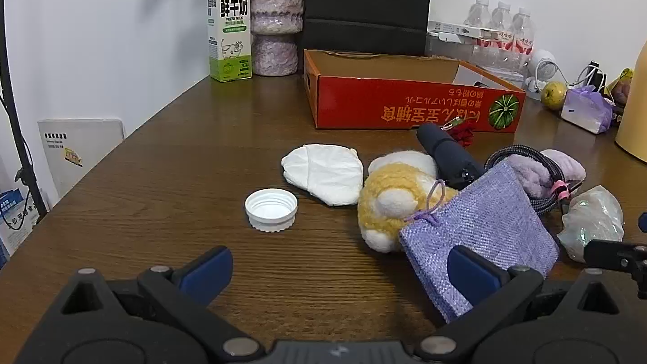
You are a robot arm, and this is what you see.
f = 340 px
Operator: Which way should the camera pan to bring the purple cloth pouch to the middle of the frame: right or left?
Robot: right
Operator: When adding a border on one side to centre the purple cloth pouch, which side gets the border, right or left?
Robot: right
